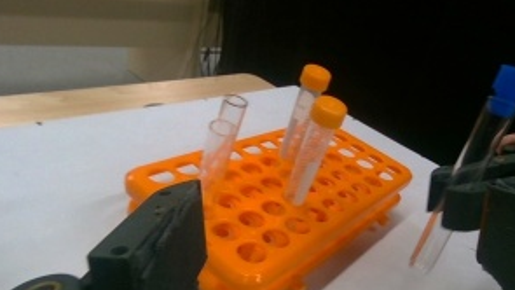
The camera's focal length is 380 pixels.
The width of the orange cap at (327, 114) is 2.0 centimetres.
The distance from the camera to the orange cap at (327, 114) is 22.6 centimetres.
Between the orange cap at (327, 114) and the orange rack at (271, 238), the distance is 8.7 centimetres.
